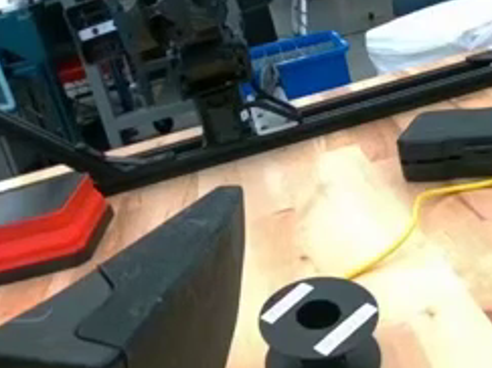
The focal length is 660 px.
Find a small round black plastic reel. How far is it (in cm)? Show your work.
Position in the image: (320, 312)
Opposite edges: (264, 339), (373, 339)
Apparent size = 373 − 264 = 109 px
Real size ≈ 6.0 cm
Distance = focal length × real size ÷ apparent size = 660 × 6.0 ÷ 109 = 36.3 cm
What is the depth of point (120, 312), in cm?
6.5
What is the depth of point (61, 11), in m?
2.59
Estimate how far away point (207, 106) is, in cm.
75.1
